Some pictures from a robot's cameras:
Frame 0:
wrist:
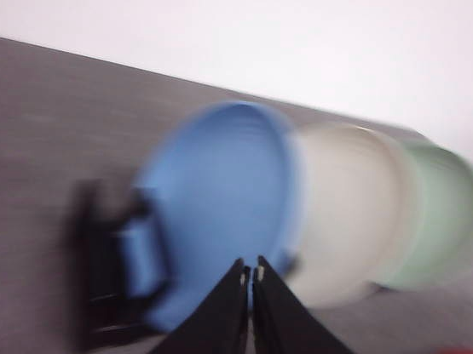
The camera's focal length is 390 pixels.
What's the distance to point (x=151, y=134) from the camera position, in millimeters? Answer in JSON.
{"estimate_mm": 575}
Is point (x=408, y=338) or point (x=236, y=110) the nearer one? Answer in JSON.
{"estimate": "point (x=236, y=110)"}
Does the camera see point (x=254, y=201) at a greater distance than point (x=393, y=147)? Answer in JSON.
{"estimate": false}
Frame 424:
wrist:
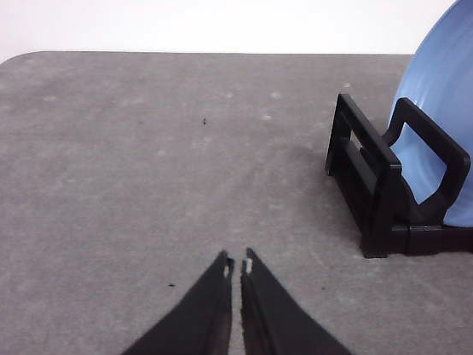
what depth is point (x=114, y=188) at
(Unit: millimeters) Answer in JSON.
{"estimate_mm": 353}
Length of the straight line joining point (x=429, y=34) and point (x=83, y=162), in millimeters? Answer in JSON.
{"estimate_mm": 353}
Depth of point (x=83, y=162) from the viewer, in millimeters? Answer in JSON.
{"estimate_mm": 390}
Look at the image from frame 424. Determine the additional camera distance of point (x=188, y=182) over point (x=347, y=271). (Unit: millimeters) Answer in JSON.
{"estimate_mm": 90}
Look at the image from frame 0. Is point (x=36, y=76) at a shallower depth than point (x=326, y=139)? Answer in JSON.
{"estimate": false}
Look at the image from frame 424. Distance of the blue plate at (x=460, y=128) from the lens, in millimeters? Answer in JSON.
{"estimate_mm": 324}
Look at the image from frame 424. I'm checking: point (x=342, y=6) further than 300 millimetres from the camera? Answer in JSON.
{"estimate": true}
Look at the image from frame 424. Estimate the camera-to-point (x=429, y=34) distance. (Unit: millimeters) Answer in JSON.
{"estimate_mm": 355}
